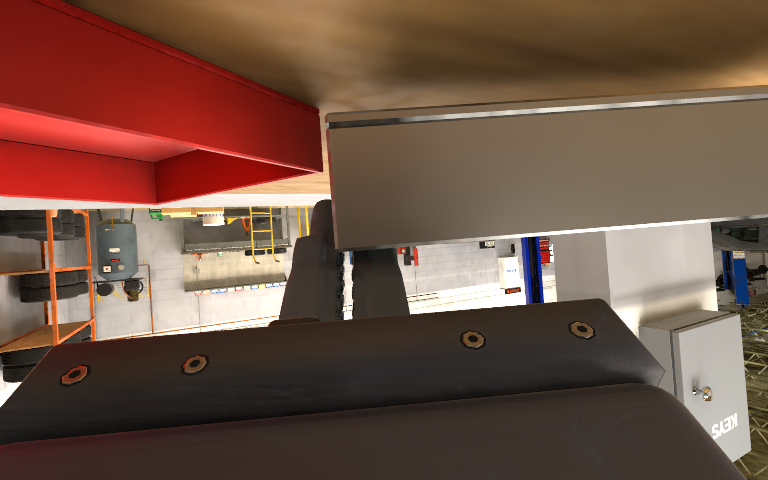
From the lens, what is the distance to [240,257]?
821.9 cm

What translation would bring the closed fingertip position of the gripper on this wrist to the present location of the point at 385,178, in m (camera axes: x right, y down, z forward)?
(0.016, -0.009, -0.053)

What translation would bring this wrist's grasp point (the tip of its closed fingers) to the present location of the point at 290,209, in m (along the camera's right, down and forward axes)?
(-2.105, -0.683, 8.600)

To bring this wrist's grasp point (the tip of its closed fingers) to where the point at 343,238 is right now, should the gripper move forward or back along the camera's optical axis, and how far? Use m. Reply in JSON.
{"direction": "back", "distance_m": 0.054}

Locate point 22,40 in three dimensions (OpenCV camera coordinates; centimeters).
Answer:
(-10.9, -6.0, 11.6)

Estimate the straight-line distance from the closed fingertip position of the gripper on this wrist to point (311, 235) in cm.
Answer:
3.4

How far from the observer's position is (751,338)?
13601 mm

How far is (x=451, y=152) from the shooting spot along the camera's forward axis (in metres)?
0.111

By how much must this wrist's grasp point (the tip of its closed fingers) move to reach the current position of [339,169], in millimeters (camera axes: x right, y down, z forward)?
(3, -11, -53)

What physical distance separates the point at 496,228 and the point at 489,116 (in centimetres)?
3.3

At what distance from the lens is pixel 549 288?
1246.6 centimetres

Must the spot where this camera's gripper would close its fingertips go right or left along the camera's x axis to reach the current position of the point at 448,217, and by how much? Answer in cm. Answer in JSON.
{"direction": "right", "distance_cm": 3.4}

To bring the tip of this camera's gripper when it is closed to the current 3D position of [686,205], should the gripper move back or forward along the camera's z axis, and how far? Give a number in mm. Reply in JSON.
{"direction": "back", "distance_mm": 49}

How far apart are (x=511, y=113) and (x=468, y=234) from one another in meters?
0.038

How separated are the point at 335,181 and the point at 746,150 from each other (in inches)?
4.82

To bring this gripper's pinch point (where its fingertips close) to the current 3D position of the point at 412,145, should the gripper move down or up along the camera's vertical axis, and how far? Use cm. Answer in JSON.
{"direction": "up", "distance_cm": 1.8}

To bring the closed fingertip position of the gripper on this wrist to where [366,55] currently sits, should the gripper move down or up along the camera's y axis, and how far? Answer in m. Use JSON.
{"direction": "up", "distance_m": 0.076}

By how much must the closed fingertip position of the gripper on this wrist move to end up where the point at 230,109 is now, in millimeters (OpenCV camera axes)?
(-56, -52, 18)

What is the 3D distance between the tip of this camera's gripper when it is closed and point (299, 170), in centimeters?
9.6

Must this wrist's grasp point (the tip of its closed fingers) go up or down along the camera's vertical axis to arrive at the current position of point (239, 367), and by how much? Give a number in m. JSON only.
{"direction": "down", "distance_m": 0.031}
